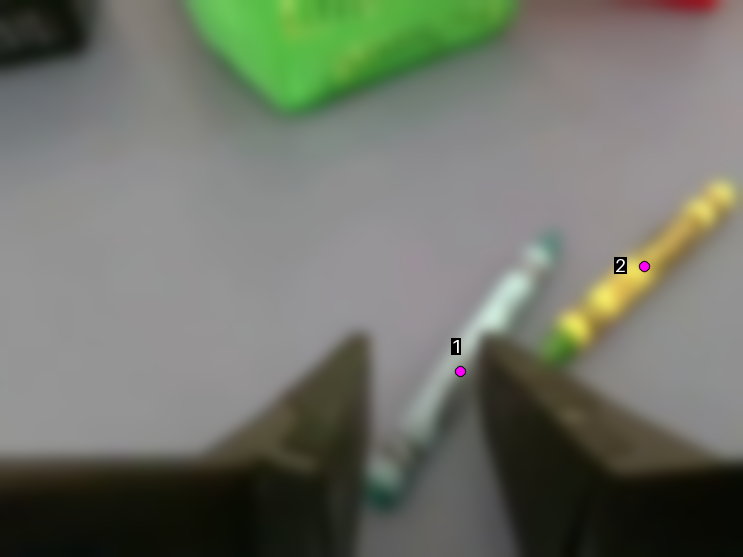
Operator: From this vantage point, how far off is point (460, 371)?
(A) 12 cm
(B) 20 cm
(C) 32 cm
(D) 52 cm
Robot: A
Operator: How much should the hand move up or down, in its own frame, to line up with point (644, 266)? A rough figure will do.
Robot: up: 1 cm
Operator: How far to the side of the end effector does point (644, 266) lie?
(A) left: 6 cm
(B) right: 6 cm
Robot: B
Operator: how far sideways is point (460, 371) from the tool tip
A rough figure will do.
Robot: right: 1 cm
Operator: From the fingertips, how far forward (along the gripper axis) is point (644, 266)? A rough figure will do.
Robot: 3 cm
